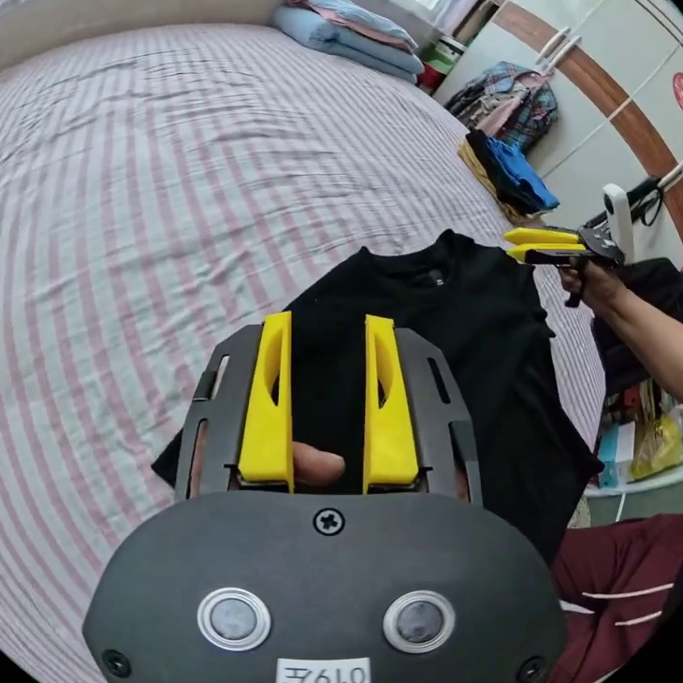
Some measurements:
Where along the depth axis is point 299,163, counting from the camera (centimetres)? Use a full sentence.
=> In this image, the depth of point 299,163 is roughly 38.2 centimetres.
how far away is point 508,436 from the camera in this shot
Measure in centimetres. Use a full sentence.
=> Point 508,436 lies at roughly 38.8 centimetres from the camera.
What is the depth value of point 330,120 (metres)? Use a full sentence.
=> The estimated depth of point 330,120 from the camera is 0.469 metres.
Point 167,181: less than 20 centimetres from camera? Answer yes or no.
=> No.
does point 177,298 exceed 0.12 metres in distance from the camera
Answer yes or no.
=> Yes.
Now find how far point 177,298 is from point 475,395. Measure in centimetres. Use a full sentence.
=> As the crow flies, point 475,395 to point 177,298 is 42.6 centimetres.
